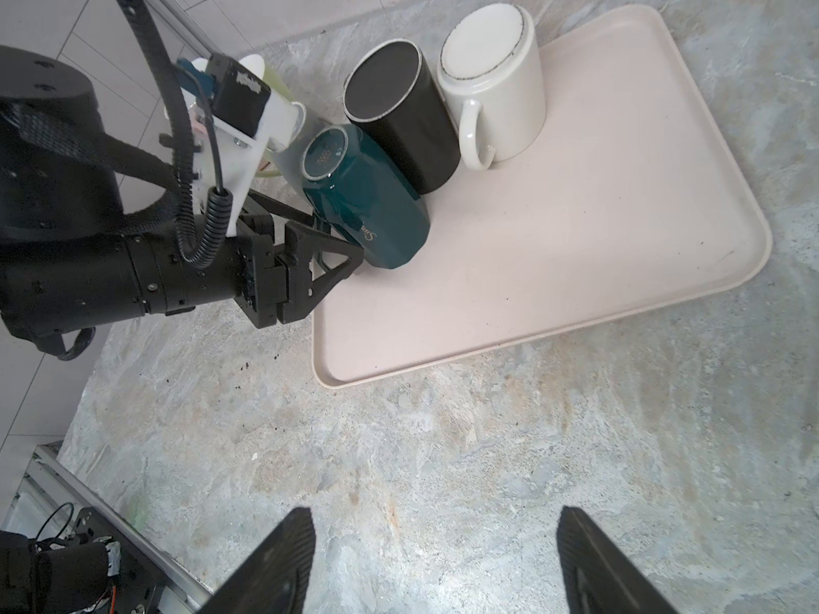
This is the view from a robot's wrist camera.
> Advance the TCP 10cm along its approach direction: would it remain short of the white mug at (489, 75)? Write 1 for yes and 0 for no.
1
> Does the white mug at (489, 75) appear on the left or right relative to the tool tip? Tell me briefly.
Right, that's it.
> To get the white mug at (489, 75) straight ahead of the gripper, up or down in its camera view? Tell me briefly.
Needs to go up.
